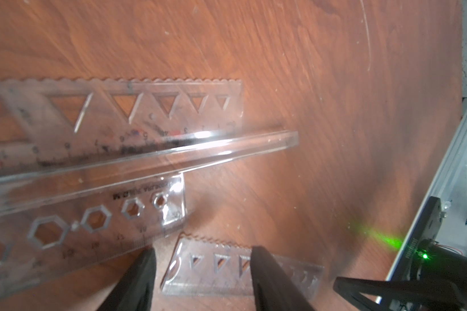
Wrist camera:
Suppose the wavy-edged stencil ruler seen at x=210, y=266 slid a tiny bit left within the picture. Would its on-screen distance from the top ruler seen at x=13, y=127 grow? no
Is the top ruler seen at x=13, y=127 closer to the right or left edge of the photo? left
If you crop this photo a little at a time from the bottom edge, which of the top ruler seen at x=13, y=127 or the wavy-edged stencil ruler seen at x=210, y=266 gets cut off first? the wavy-edged stencil ruler
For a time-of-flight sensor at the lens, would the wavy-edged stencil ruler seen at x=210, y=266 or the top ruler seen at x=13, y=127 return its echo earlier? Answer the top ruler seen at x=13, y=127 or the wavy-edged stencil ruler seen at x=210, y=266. the top ruler
